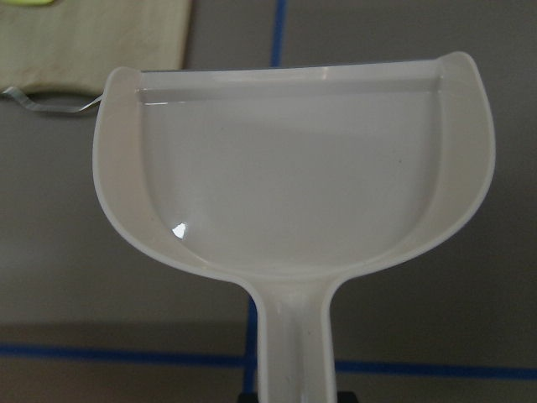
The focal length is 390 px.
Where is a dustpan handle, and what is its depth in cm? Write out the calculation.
Position in the image: (295, 354)
Edges: (259, 344), (331, 342)
Size in the image = sqrt((331 - 259)**2 + (344 - 342)**2) = 72 px
Actual size ~ 2.9 cm
Distance from the camera = focal length * actual size / size in the image = 390 * 2.9 / 72 = 15.7 cm
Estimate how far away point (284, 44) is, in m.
0.41
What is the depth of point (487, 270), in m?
0.38
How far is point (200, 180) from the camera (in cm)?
23.9
